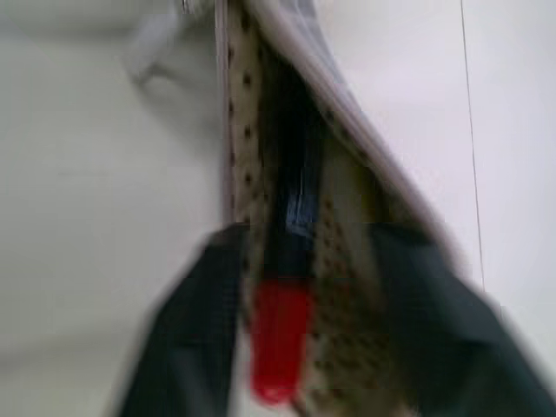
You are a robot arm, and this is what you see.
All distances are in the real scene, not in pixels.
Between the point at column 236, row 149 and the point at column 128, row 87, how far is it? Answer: 52 mm
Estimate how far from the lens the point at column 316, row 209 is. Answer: 141 mm
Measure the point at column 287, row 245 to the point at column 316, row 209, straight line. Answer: 20 mm
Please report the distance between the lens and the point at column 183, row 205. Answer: 140 mm
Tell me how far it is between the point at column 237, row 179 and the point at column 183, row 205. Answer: 33 mm
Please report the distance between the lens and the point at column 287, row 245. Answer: 135 mm
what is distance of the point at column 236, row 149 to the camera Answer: 114 mm
